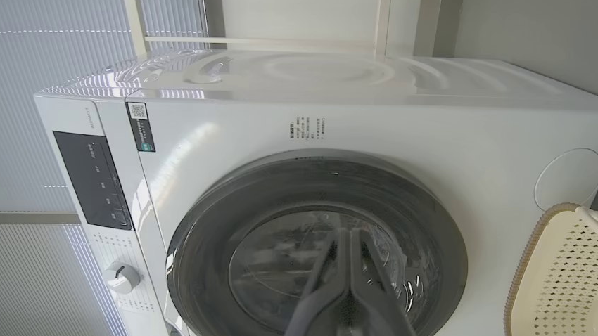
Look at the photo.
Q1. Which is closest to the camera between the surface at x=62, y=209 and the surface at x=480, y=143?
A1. The surface at x=480, y=143

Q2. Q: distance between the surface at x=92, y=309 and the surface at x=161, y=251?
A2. Approx. 1396 mm

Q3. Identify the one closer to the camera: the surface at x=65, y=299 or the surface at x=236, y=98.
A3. The surface at x=236, y=98

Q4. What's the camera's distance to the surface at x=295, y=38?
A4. Approx. 1087 mm

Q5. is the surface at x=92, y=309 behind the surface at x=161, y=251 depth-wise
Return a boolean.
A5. True

